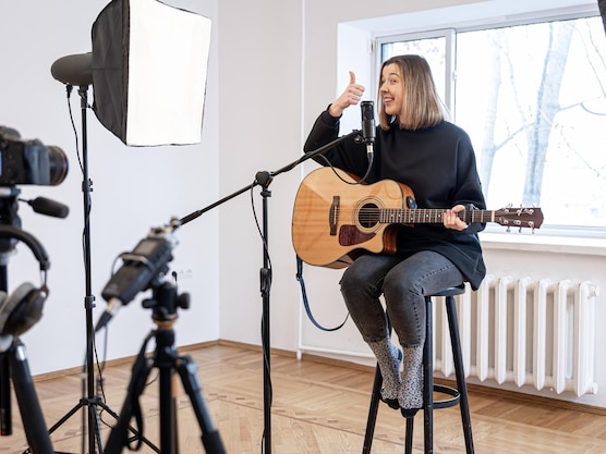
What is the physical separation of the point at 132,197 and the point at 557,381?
2335 mm

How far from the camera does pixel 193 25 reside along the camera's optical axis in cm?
263

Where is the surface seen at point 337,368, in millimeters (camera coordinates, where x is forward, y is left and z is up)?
(4247, -181, -749)

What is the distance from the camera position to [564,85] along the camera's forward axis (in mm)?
3803

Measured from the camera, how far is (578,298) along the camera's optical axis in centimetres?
337

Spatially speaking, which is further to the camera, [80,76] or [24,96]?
[24,96]

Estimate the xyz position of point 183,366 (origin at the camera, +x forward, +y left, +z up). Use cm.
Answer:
(139, 21, -24)

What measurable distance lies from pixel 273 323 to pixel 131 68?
7.80 feet

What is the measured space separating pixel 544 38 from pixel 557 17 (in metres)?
0.11

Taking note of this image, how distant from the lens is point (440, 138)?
106 inches

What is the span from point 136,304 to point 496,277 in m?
1.95

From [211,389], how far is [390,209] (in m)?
1.62

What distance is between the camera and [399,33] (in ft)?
14.0

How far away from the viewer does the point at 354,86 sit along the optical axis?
2687 millimetres

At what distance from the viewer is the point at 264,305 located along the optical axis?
226 centimetres

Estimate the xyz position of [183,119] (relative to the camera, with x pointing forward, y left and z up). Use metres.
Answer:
(2.66, 0.39, 0.36)

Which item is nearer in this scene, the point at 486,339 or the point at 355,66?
the point at 486,339

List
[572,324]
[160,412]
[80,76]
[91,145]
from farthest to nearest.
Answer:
[91,145]
[572,324]
[80,76]
[160,412]

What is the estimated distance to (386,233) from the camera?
103 inches

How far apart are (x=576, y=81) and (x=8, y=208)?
2.92 metres

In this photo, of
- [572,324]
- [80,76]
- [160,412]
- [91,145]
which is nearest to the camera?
[160,412]

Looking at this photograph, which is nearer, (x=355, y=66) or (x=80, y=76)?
(x=80, y=76)

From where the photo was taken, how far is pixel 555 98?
3.84 metres
